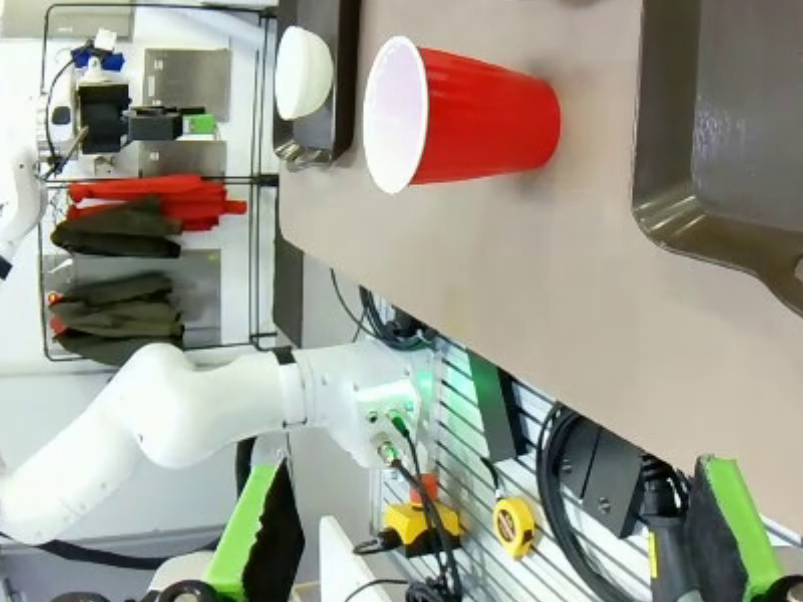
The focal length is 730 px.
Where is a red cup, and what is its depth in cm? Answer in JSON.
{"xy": [448, 117], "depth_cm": 41.4}
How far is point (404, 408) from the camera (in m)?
0.980
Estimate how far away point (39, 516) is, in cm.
76.4
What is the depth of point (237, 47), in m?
4.198
